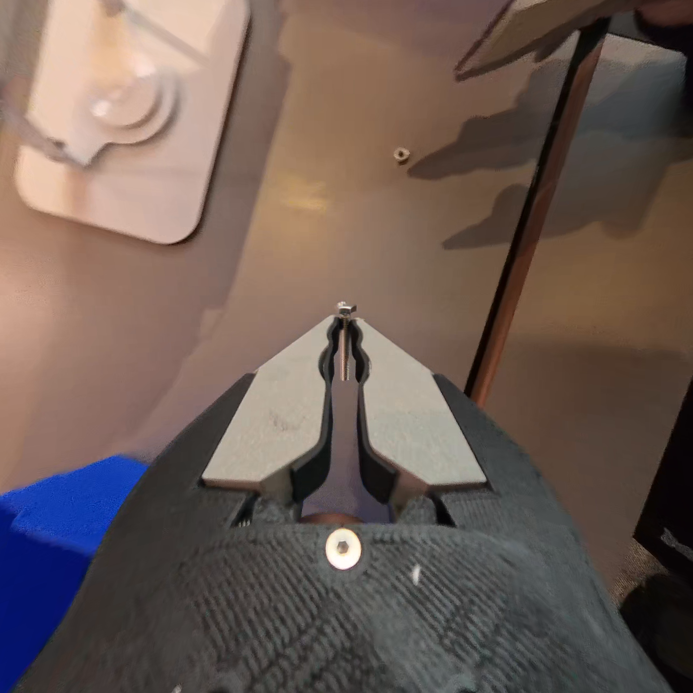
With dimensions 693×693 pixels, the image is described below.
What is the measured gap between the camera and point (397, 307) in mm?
256

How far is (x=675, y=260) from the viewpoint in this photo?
9.59 inches

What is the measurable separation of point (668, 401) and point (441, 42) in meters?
0.360

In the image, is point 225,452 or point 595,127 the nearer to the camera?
point 225,452

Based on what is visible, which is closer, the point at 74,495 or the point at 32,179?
the point at 74,495

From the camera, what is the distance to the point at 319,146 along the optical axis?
0.252 meters

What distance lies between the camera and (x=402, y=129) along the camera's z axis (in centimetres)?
24.8

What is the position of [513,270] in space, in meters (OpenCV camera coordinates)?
(0.145, -0.066, 0.252)

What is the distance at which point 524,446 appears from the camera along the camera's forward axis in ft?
0.845

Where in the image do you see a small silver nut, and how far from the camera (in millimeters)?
(401, 153), 249 millimeters

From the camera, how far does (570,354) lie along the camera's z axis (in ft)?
0.826

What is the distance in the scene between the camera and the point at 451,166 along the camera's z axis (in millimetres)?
248

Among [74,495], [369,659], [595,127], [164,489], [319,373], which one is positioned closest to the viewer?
[369,659]

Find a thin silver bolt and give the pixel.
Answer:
[344, 352]

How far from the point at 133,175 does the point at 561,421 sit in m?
0.434

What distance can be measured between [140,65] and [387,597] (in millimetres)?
381

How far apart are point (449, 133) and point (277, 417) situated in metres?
0.281

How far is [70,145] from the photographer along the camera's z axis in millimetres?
254

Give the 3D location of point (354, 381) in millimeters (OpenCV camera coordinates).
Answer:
(8, 32, 261)
